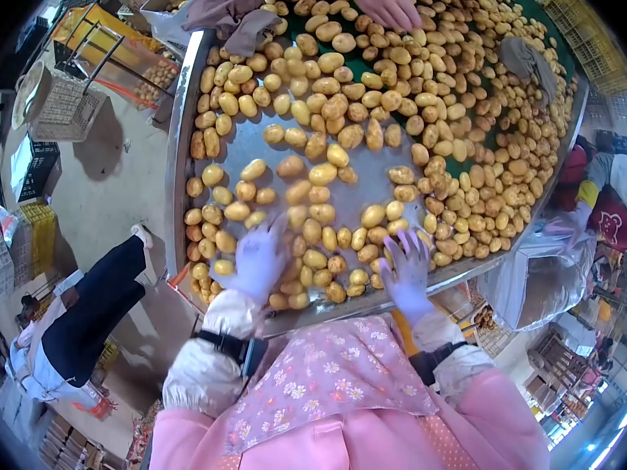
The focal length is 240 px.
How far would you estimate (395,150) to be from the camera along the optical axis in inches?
18.88

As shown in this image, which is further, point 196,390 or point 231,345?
point 231,345

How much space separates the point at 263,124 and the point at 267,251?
0.258 meters

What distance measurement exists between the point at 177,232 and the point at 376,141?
0.436 meters

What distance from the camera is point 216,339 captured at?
322 mm

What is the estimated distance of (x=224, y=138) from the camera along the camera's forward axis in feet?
1.473

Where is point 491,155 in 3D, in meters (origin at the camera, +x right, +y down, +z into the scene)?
(0.452, -0.212, 0.467)

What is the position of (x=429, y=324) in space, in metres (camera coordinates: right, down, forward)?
(0.220, 0.167, 0.393)

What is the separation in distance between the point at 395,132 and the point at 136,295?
1513mm

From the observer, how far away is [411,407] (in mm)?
188

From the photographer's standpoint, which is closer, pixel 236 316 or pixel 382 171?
pixel 236 316

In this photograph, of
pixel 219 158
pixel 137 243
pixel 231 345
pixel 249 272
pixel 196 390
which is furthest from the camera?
pixel 137 243

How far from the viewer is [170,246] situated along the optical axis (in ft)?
1.384

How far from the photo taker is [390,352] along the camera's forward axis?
30.7 cm

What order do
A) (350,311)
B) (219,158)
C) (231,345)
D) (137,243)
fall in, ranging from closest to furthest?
(231,345) < (219,158) < (350,311) < (137,243)

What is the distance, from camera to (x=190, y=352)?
293 millimetres

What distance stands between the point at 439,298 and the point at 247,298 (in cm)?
106.8

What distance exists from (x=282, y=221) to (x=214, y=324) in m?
0.229

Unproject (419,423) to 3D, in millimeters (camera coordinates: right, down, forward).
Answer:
(106, 185, 166)

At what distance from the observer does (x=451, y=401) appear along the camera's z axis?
11.25 inches

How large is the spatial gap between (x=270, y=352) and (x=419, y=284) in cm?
32.6

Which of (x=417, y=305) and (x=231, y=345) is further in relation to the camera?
(x=417, y=305)

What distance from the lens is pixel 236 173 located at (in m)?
0.472
